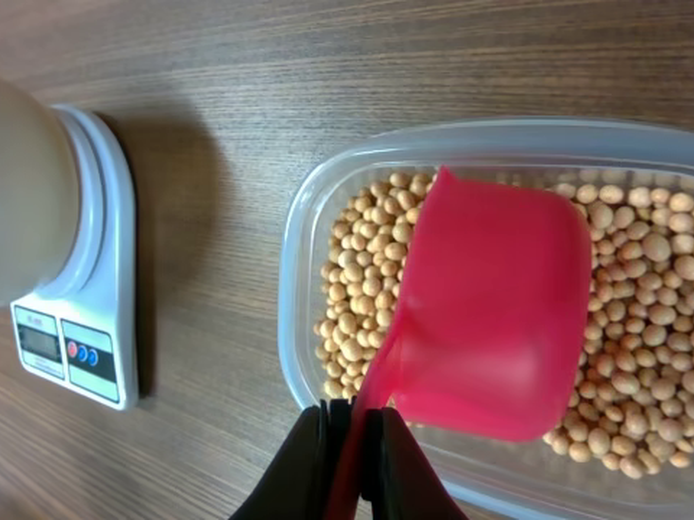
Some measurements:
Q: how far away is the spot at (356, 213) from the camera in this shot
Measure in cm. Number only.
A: 18.7
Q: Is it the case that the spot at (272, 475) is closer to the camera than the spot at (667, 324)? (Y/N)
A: Y
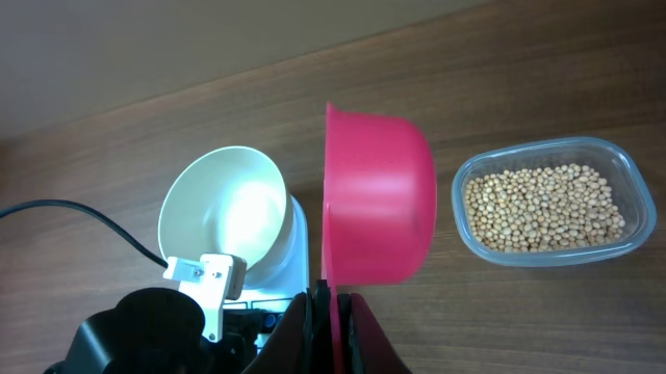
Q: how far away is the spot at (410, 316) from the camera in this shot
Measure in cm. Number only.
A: 37.9
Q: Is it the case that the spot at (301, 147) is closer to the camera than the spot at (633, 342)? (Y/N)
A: N
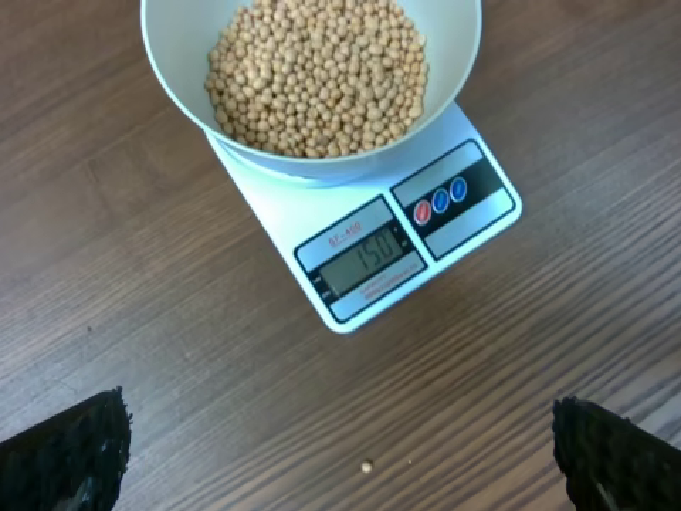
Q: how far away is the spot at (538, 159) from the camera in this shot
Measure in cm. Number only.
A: 32.5
